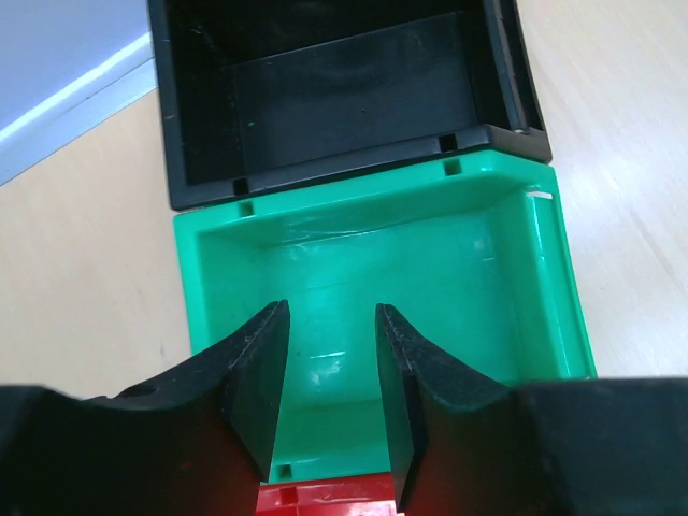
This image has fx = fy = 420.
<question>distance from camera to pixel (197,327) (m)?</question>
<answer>0.18 metres</answer>
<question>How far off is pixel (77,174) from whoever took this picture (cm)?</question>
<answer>28 centimetres</answer>
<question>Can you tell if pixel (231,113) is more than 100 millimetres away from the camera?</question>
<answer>yes</answer>
